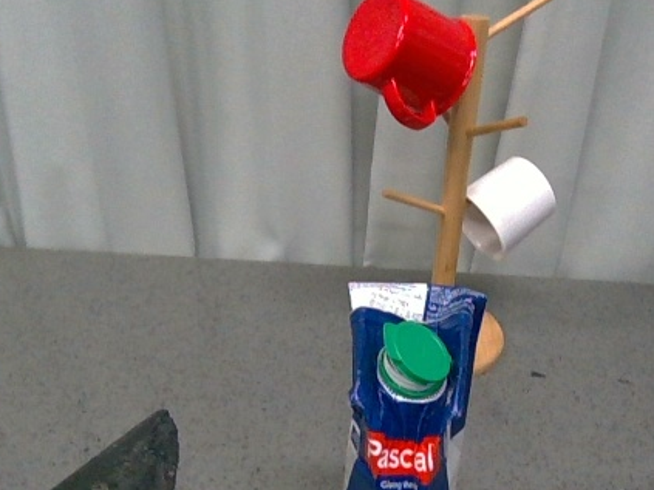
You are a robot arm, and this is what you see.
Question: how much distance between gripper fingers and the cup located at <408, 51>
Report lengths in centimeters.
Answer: Something like 36.1 cm.

